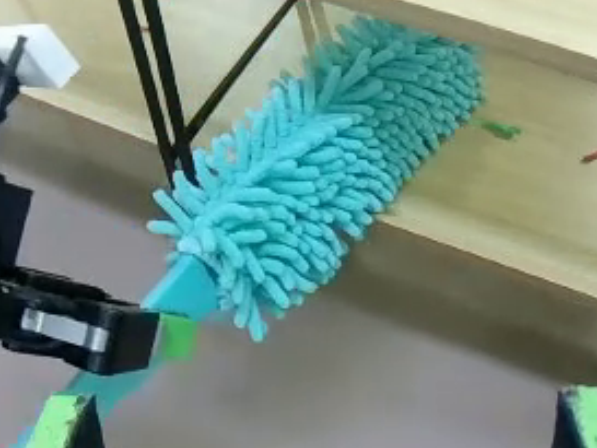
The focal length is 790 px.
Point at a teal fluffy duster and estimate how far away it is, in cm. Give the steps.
Pixel: (294, 186)
Opposite edges: (267, 101), (377, 210)
Apparent size = √((377 - 267)² + (210 - 101)²) = 155 px
Real size ≈ 9.2 cm
Depth = focal length · real size / apparent size = 790 · 9.2 / 155 = 46.9 cm
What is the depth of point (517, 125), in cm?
55.1
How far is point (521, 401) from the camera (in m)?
0.59
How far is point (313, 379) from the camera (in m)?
0.61
